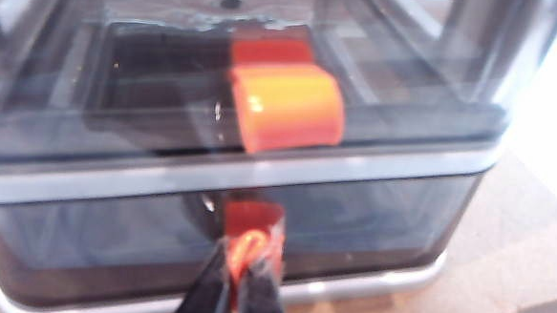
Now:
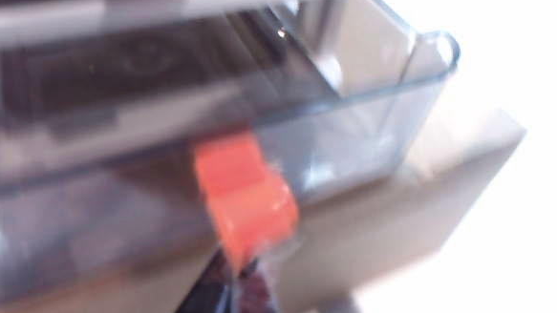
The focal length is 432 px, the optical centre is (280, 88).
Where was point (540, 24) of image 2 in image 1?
out of view
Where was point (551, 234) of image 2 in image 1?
out of view
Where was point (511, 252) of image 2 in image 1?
out of view
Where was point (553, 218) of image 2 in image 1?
out of view
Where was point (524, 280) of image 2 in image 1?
out of view
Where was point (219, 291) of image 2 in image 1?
on the gripper
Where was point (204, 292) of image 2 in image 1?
on the gripper
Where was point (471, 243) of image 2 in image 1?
out of view
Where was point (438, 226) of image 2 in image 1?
out of view
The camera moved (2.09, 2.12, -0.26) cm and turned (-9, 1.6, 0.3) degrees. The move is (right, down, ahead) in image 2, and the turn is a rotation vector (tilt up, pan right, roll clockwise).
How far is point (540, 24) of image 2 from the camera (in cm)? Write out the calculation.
Match in image 1: out of view, so can't triangulate
Depth by eye ≈ 42.9 cm
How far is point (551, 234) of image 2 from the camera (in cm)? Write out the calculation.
Match in image 1: out of view, so can't triangulate
Depth by eye ≈ 23.7 cm
